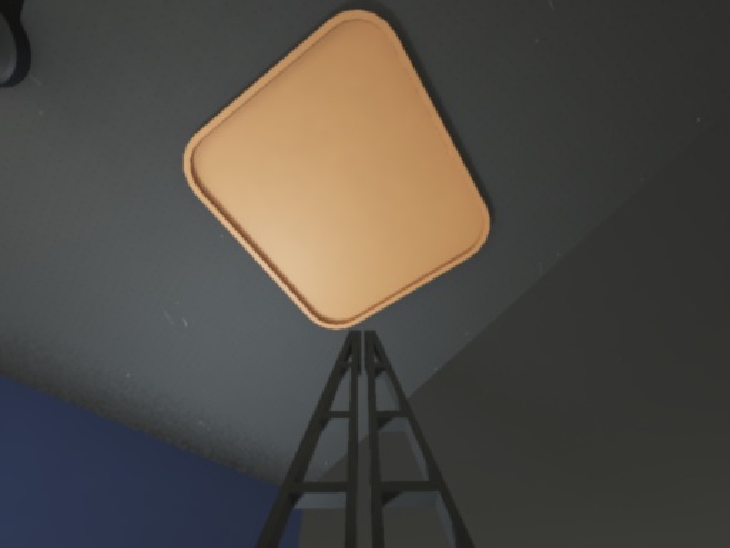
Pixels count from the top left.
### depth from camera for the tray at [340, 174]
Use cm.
39.8

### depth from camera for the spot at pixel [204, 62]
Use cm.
34.6

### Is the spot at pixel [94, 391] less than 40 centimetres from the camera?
No.

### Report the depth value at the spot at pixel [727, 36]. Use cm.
35.1

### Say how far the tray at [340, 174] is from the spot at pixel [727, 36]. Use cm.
43.2

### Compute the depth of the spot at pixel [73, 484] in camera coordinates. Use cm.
48.0

